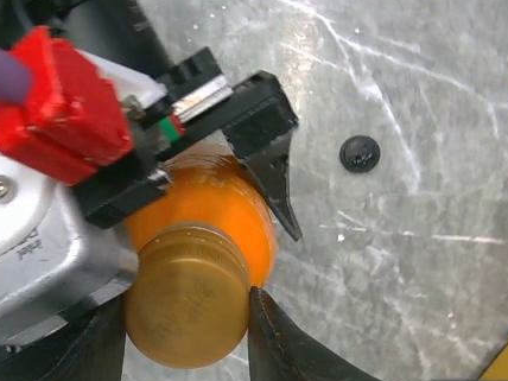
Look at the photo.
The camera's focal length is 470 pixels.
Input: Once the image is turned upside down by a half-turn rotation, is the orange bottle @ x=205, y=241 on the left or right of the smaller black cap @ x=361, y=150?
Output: Right.
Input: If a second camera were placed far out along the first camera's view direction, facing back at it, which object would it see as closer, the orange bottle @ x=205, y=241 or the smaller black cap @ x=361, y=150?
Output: The smaller black cap.
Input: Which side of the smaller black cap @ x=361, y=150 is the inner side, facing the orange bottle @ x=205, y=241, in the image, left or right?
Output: Left.
